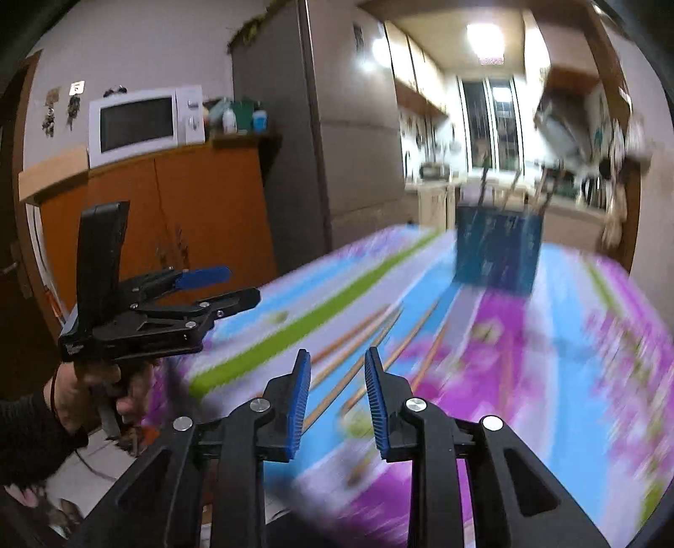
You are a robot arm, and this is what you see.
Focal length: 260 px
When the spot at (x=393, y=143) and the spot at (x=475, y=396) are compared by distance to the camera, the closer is the spot at (x=475, y=396).
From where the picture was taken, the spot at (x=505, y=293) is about 35.1 cm away.
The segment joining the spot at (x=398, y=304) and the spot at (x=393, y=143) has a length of 99.1 cm.
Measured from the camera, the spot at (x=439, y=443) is 6.1 cm away.
